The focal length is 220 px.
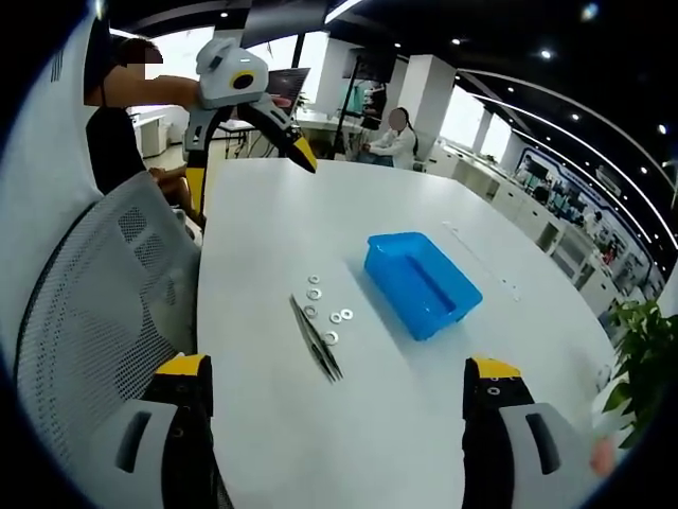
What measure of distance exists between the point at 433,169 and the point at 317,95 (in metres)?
2.521

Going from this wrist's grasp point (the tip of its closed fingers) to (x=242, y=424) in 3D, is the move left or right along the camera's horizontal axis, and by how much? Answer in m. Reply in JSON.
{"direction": "left", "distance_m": 0.095}

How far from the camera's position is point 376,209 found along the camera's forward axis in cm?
54.3

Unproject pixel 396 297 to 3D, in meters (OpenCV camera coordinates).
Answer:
(0.077, 0.052, 0.299)

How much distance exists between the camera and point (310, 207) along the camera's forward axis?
1.580ft

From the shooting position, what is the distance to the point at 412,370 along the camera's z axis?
9.24 inches

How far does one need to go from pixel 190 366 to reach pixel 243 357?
0.138 metres

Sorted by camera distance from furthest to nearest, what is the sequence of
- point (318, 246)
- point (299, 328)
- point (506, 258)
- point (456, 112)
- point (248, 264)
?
point (456, 112) > point (506, 258) > point (318, 246) > point (248, 264) > point (299, 328)

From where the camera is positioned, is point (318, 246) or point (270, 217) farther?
point (270, 217)

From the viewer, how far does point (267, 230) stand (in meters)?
0.384

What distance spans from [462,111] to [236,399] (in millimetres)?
6043

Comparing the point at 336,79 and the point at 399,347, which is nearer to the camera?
the point at 399,347

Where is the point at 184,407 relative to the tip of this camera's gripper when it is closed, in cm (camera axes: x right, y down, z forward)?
(-6.4, -0.5, -6.9)

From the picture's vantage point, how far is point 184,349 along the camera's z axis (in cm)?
20.6

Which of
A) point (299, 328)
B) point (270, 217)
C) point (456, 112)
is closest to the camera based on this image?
point (299, 328)

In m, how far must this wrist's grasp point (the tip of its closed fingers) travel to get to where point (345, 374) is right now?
0.112

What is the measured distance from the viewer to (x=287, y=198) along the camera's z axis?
49.1cm

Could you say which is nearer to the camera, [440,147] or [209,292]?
[209,292]

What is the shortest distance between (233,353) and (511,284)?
1.877 ft

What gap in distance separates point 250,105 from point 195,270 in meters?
0.253

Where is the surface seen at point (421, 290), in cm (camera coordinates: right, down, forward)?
(13.1, 4.9, 34.5)

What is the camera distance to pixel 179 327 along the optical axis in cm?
21.8

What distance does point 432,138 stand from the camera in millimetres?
2271

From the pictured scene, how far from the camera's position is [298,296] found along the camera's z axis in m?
0.289

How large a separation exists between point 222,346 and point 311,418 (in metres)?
0.121

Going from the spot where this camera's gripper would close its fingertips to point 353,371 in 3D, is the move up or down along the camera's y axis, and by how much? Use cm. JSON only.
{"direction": "down", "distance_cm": 6.0}

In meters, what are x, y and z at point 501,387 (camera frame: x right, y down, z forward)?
(0.069, 0.055, 0.066)
